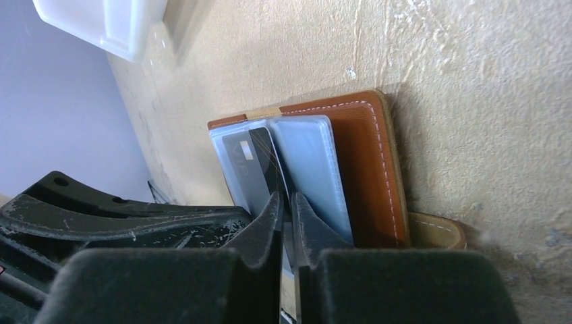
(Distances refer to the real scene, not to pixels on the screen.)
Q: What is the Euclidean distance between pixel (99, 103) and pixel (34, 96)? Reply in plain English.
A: Best guess: 11.5cm.
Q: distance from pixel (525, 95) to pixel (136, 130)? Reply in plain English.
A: 70.1cm or so.
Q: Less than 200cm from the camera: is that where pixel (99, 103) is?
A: yes
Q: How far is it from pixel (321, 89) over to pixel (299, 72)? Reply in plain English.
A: About 1.4cm, straight-line.
